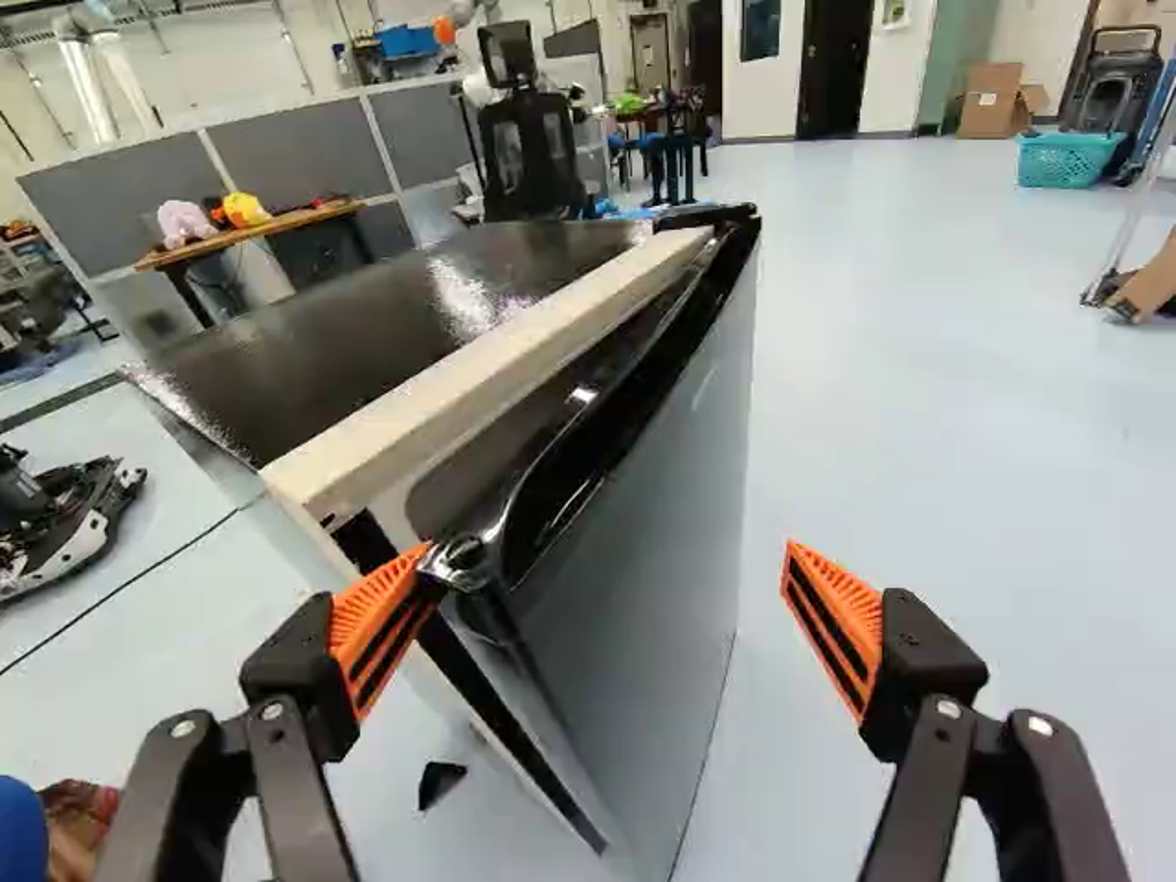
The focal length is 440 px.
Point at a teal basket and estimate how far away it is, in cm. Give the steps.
Pixel: (1068, 162)
Endpoints: (1072, 131), (1072, 188)
Size in pixels = 188 - 131 = 57 px
Actual size ~ 35.1 cm
Depth = focal length * actual size / size in pixels = 440 * 35.1 / 57 = 270.9 cm
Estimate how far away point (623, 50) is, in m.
7.173
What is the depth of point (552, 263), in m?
0.404
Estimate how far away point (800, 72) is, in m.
5.798
